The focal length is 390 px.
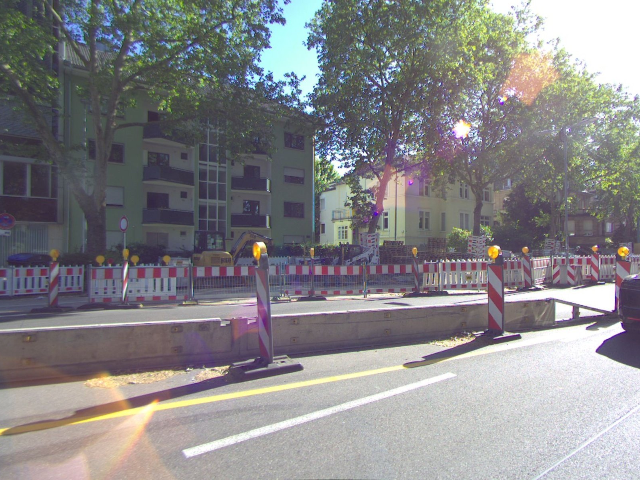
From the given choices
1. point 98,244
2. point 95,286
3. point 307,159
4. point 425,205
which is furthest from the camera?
point 425,205

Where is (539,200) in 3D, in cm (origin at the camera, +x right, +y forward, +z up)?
(2620, 4591, 452)

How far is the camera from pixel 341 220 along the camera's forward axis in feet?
153

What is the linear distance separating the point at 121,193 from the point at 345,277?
16785 millimetres

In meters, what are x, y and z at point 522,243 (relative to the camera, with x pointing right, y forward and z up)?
(23.38, 44.36, -0.40)

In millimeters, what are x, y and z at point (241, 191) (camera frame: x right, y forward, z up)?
(-6313, 32308, 3764)

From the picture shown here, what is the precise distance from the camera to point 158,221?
27.6m

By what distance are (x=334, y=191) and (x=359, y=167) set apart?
27163 mm

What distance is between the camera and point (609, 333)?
21.2ft

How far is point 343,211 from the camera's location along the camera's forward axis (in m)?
53.6

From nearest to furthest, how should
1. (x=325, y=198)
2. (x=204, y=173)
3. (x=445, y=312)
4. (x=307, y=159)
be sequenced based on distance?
(x=445, y=312)
(x=204, y=173)
(x=307, y=159)
(x=325, y=198)

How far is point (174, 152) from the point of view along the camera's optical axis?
96.4 feet

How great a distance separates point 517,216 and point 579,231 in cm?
2095

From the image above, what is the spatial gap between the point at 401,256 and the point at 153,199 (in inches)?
793

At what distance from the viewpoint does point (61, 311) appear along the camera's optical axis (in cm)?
952

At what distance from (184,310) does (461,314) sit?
5.90 metres

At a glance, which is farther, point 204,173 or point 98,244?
point 204,173

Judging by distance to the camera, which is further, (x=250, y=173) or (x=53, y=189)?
(x=250, y=173)

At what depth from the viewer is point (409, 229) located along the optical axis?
41901 mm

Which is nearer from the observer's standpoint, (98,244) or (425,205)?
(98,244)

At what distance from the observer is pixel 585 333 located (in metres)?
6.53

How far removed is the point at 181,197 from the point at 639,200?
54.1m

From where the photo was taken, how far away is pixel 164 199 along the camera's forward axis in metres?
29.0
